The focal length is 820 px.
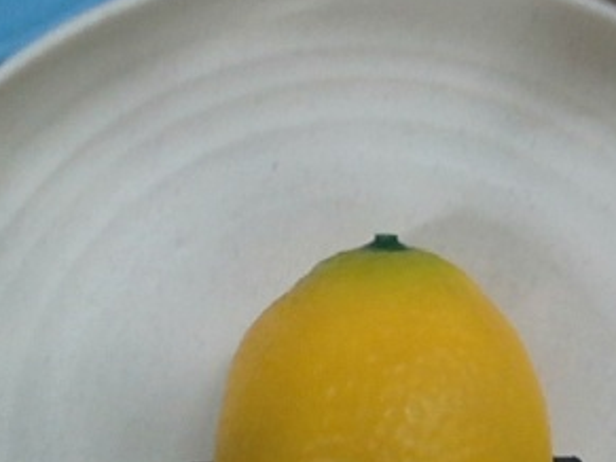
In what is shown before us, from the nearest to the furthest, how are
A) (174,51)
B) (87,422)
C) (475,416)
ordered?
(475,416)
(174,51)
(87,422)

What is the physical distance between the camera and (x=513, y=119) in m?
0.162

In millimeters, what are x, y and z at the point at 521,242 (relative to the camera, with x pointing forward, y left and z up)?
(170, -45, -3)

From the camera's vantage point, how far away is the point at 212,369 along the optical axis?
18.3 centimetres

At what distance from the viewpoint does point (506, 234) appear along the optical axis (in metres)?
0.170

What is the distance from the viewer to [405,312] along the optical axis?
13.5cm

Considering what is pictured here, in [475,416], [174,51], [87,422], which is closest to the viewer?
[475,416]

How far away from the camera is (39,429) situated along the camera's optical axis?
184mm

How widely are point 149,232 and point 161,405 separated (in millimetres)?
38

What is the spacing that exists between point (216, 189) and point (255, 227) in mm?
11

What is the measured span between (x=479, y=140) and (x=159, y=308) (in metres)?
0.076

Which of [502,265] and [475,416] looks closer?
[475,416]

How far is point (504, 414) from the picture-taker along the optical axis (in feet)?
0.427

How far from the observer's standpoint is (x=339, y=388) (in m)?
0.128

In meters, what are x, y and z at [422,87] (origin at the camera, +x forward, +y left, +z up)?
(0.163, -0.023, 0.029)

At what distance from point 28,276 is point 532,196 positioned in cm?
10.4

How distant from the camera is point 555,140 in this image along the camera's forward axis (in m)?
0.160

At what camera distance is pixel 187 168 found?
173 millimetres

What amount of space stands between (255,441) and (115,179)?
6.5cm

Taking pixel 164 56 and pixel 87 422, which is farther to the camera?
pixel 87 422

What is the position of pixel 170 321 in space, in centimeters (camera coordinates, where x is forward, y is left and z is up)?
(18.1, 2.8, -1.9)

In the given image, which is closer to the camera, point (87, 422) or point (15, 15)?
point (15, 15)
